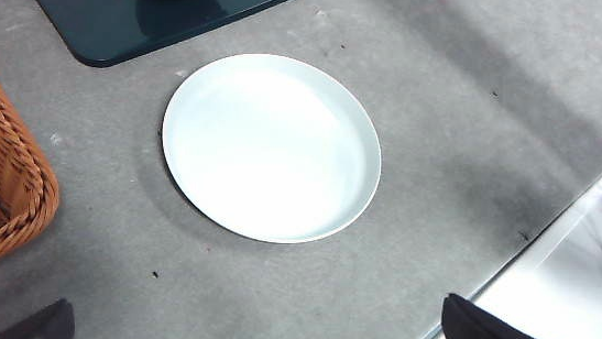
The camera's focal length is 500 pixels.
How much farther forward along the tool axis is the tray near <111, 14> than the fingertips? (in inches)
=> 15.2 inches
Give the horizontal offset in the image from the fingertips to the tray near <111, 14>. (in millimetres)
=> 138 millimetres to the left
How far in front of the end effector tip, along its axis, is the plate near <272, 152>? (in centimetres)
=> 30.7 centimetres
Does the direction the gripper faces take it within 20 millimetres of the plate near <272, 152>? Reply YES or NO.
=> NO
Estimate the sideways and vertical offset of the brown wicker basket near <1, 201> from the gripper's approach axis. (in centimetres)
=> 18.1 centimetres to the left; 5.8 centimetres down
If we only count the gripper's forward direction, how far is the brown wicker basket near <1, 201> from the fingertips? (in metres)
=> 0.219 metres
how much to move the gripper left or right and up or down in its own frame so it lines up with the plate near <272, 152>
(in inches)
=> 0.4 inches to the right; 1.9 inches down
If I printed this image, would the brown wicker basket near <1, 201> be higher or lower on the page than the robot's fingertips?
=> higher
